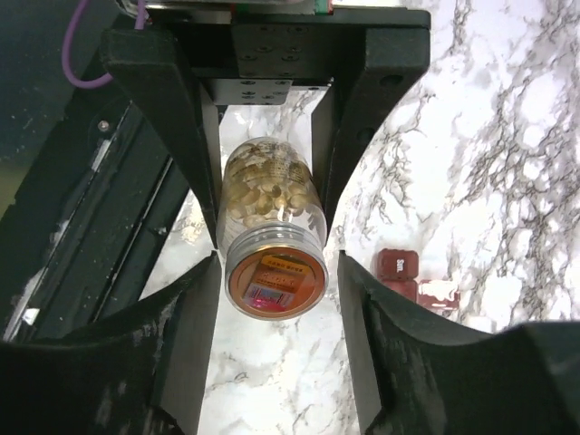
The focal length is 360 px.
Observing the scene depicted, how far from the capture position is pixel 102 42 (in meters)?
0.098

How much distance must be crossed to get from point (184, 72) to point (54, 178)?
0.333 m

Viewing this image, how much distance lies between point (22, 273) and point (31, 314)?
0.138 feet

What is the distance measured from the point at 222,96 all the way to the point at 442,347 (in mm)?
159

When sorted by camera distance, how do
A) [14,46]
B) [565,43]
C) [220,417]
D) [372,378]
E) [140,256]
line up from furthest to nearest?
[565,43] > [14,46] > [140,256] > [220,417] > [372,378]

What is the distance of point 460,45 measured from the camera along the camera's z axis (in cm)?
44.5

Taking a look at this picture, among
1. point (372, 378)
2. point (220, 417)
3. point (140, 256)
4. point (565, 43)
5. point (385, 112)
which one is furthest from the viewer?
point (565, 43)

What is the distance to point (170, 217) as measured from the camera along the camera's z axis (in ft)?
1.233

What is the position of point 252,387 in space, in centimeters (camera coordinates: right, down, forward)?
(-3.9, 16.5, 34.7)

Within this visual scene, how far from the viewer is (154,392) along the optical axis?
80mm

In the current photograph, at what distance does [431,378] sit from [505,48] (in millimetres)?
529

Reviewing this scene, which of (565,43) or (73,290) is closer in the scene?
(73,290)

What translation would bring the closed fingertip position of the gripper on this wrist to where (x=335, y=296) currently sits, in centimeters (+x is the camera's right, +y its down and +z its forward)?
(5.1, 6.1, 22.2)

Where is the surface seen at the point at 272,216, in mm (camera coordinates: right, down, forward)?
(-8, -1, 143)

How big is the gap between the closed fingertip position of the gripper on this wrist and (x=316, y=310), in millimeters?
232

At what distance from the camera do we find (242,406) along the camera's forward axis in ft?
1.126

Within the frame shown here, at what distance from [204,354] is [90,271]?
0.957ft

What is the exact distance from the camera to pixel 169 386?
8.9cm

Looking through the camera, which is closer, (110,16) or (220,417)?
(220,417)

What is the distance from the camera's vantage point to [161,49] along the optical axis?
10.0 centimetres

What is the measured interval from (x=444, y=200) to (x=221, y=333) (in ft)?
0.926

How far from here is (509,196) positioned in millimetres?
411

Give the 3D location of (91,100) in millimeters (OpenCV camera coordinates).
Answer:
(-220, -131, 386)

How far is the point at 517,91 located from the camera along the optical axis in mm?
439

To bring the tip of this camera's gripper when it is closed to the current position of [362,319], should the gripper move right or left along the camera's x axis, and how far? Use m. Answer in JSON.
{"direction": "right", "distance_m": 0.026}

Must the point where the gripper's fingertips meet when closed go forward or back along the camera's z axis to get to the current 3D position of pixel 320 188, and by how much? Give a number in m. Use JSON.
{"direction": "forward", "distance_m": 0.022}

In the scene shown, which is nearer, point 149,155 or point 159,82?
point 159,82
